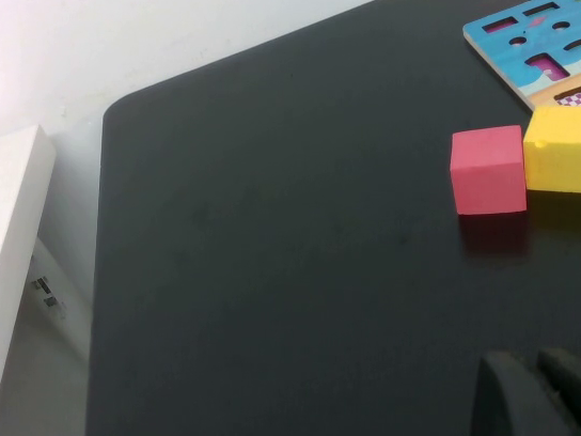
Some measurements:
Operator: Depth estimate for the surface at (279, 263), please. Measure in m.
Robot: 0.393m
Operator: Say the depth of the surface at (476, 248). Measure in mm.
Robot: 356mm
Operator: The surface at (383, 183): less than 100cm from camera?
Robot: yes
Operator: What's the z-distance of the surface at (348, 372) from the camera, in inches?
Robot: 12.5in
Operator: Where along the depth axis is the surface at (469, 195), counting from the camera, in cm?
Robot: 36.9cm
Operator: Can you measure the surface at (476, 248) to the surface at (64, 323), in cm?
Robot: 51.1cm
